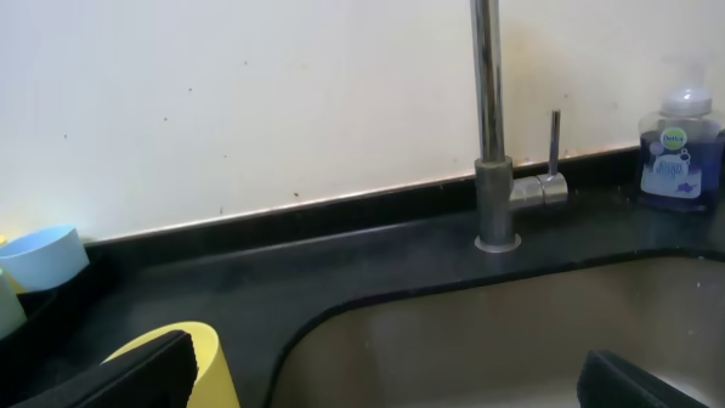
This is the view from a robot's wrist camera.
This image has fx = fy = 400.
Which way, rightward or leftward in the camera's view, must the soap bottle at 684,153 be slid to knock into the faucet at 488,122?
Leftward
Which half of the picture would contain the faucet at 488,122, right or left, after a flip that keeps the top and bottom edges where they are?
Left
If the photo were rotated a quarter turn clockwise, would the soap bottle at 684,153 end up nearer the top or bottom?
Bottom
